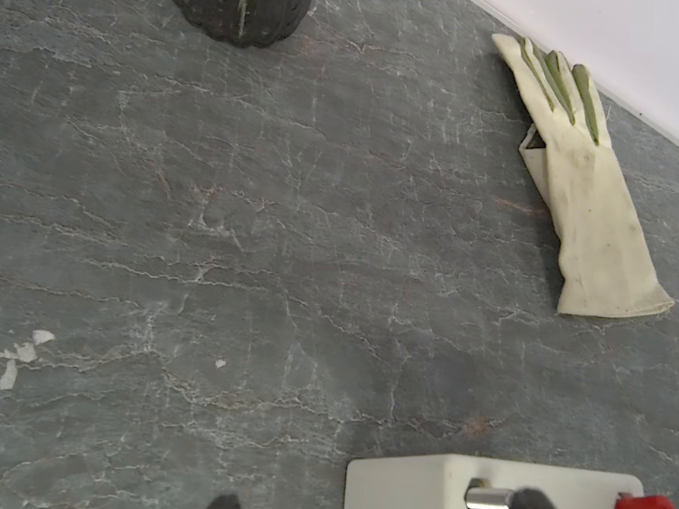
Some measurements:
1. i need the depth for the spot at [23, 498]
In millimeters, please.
about 241 mm
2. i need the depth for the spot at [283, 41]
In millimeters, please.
about 377 mm
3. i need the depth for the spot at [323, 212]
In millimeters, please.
about 345 mm
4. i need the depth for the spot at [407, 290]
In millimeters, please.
about 350 mm
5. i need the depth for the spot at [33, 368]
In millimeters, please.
about 257 mm
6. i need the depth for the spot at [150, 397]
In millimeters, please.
about 272 mm
